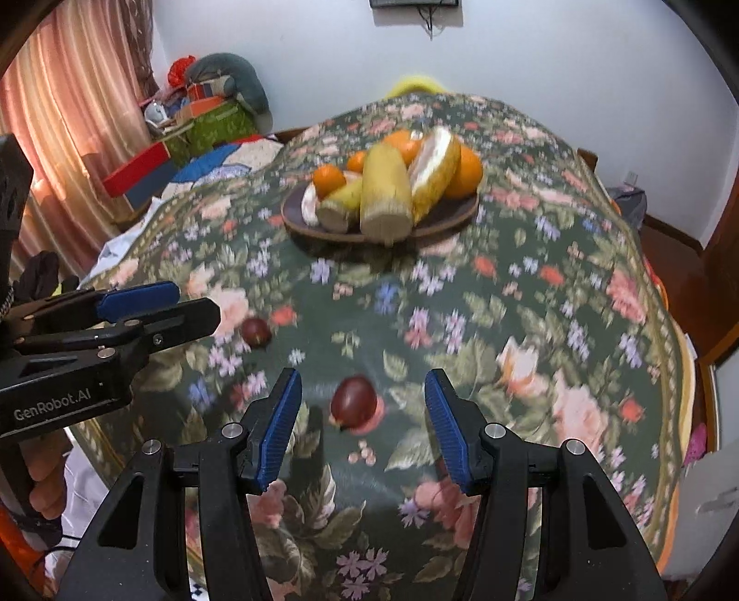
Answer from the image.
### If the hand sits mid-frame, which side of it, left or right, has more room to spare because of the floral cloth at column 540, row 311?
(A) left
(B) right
A

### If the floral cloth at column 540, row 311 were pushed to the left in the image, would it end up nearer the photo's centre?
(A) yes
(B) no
A

